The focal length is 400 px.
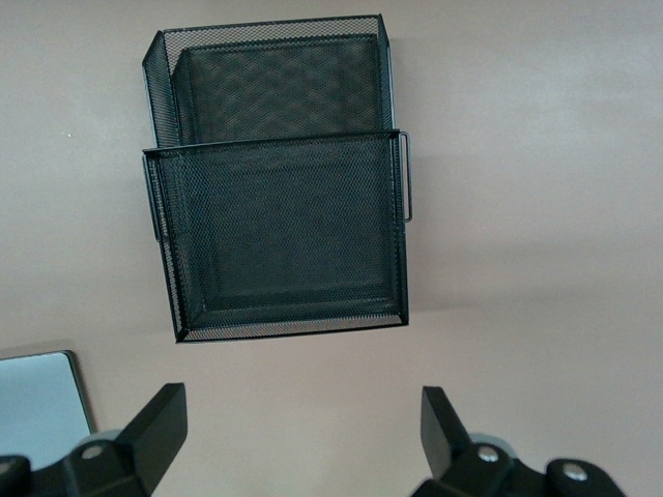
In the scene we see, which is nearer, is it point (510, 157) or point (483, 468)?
point (483, 468)

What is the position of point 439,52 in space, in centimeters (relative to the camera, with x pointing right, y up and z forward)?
(13.5, 25.3, 50.9)

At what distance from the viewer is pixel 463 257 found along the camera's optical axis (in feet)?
1.838

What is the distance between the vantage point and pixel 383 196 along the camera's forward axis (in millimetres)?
537

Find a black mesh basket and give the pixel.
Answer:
(280, 207)

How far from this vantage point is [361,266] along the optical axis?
0.556 meters

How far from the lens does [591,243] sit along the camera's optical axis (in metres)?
0.559

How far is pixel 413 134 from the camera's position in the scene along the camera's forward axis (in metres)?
0.528

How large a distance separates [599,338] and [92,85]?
0.784 meters

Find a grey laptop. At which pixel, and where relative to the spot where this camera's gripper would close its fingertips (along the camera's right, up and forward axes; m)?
(36, 406), offset (-0.426, -0.170, 0.420)

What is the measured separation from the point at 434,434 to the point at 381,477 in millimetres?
583

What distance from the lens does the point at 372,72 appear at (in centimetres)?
51.1

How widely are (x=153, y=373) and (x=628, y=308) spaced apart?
2.299 ft

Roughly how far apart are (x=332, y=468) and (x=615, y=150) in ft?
2.025

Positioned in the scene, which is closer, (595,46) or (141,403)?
(595,46)

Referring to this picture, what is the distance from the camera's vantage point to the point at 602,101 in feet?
1.717

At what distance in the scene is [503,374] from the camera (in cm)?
59.5

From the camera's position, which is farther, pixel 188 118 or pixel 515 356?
pixel 515 356

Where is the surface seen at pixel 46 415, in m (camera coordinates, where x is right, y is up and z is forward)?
(-0.426, -0.245, 0.587)
